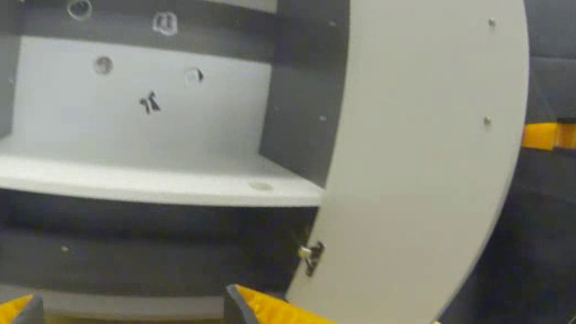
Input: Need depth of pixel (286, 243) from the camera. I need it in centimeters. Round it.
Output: roughly 62 cm
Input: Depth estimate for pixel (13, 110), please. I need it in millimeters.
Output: roughly 514 mm
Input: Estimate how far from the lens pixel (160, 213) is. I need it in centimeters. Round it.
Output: roughly 71 cm
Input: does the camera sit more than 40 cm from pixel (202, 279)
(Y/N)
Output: Y
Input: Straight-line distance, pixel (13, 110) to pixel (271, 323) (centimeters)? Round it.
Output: roughly 67 cm
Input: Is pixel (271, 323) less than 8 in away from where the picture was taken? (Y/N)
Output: Y
